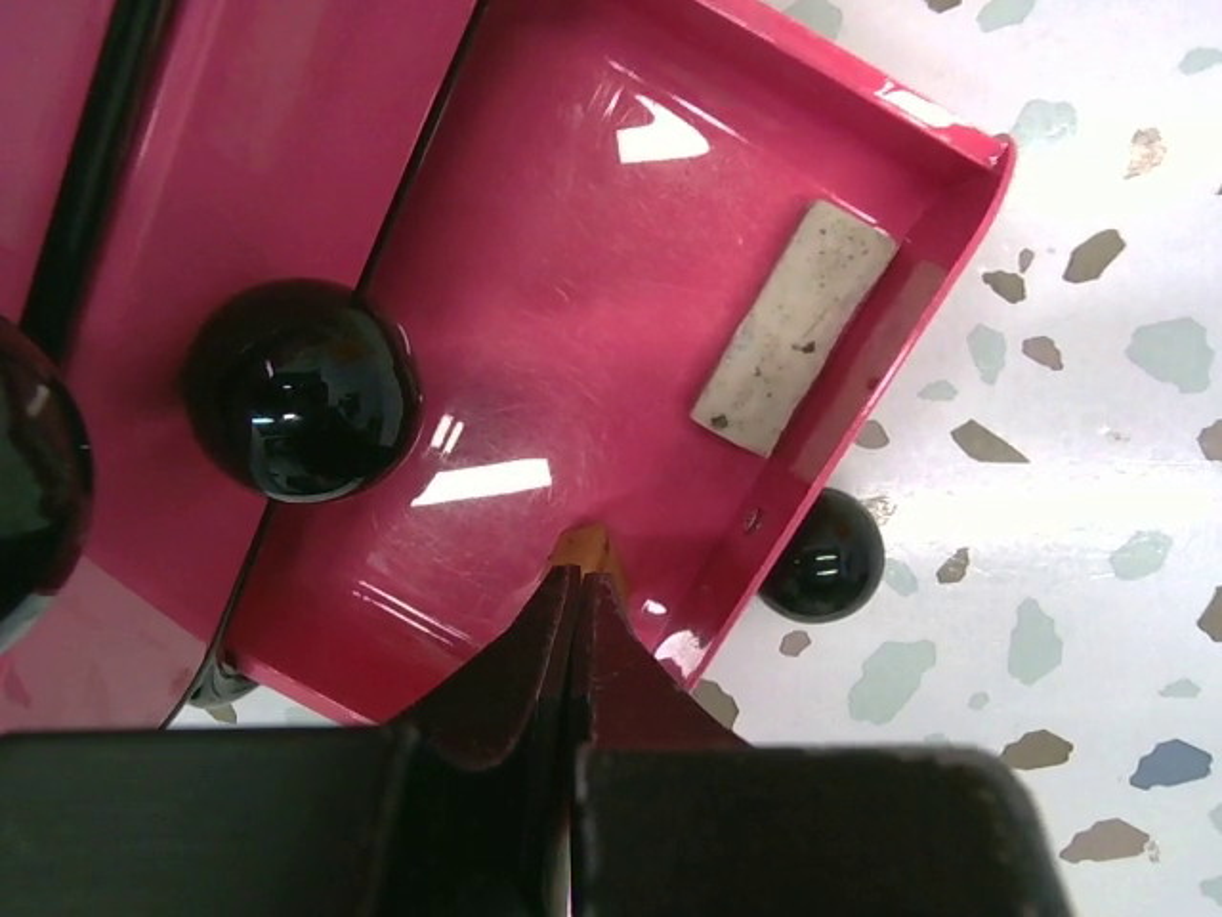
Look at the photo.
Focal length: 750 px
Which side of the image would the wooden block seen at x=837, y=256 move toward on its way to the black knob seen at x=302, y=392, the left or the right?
left
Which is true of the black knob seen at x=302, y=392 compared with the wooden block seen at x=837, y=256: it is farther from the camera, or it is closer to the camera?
closer
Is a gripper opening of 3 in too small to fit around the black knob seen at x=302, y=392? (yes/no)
no
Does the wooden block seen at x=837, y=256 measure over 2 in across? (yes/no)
no
